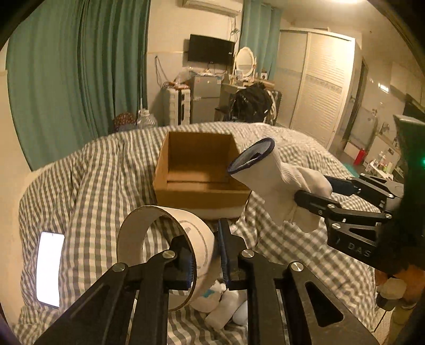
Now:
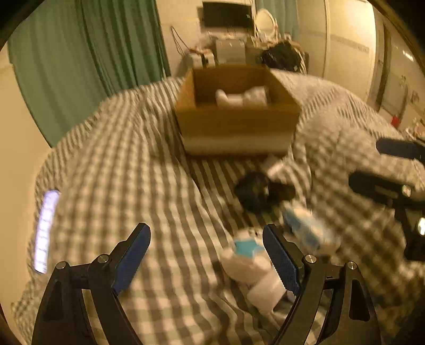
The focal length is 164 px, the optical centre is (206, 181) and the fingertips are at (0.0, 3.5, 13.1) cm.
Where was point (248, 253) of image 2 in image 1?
[206, 296]
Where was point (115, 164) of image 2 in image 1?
[107, 226]
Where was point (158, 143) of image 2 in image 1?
[137, 202]
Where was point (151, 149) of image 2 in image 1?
[132, 210]
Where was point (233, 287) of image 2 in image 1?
[196, 315]
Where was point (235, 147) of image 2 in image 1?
[199, 214]
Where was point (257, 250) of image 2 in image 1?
[212, 294]
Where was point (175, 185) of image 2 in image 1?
[153, 245]
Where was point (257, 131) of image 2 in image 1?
[215, 206]
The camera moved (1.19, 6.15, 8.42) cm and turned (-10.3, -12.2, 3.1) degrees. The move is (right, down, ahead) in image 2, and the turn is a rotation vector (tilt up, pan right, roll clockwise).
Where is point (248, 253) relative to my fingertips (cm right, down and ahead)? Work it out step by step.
Same point in image 1: (206, 296)
Lens distortion: too large to triangulate
Estimated depth ≈ 13.8 cm
Right of the camera ≈ 3.9 cm
Down from the camera ≈ 6.6 cm
Offset = (right, down, depth) − fingertips = (3.9, 6.6, 13.8) − (0.0, 3.5, 13.1) = (3.9, 3.1, 0.7) cm
Between the fingers? no
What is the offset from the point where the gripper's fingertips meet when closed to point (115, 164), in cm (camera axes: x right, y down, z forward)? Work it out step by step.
Same point in image 1: (107, 226)
Lens distortion: too large to triangulate
Estimated depth ≈ 19.7 cm
Right of the camera ≈ -12.3 cm
Down from the camera ≈ -2.4 cm
Offset = (right, down, depth) − fingertips = (-12.3, -2.4, 19.7) − (0.0, 3.5, 13.1) = (-12.3, -5.9, 6.6) cm
Between the fingers? no
